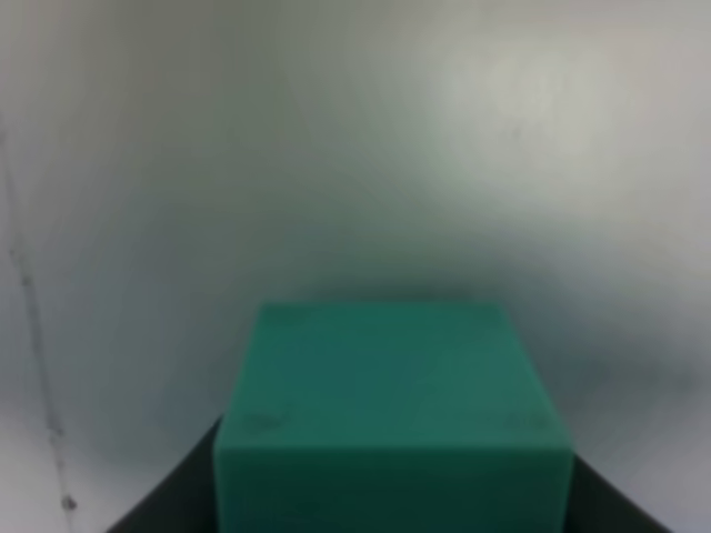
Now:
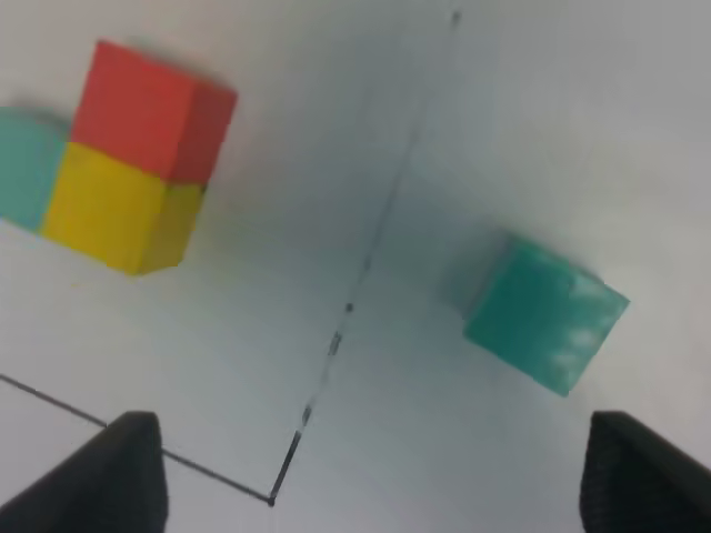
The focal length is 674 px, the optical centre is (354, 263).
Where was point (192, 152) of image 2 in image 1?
out of view
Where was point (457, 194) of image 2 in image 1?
[172, 255]
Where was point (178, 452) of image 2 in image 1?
out of view
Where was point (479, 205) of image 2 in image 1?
[227, 261]
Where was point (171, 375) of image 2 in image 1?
out of view
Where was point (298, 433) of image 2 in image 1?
out of view
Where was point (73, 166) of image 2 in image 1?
out of view
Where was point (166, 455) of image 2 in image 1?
out of view
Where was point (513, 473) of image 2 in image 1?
out of view
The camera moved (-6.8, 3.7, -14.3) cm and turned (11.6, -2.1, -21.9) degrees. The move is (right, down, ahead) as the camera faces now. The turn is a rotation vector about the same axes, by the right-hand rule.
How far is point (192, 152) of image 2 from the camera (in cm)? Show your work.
Match in image 1: out of view, so can't triangulate
Estimated depth ≈ 26.9 cm
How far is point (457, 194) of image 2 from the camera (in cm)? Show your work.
Match in image 1: (172, 255)
Lens distortion: small
With the camera's turn undone = (172, 255) rotated by (-11.6, 2.1, 21.9) degrees = (187, 326)
Disparity in x = 187 - 457 = -270 px
Pixels from centre = 187 - 354 = -167 px
Depth = (focal length * move right - pixels from centre * move ahead) / disparity = (674 * (-6.8) - (-167) * (-14.3)) / (-270) = (-4583.2 - 2388.1) / (-270) = -6971.3 / (-270) = 25.8 cm
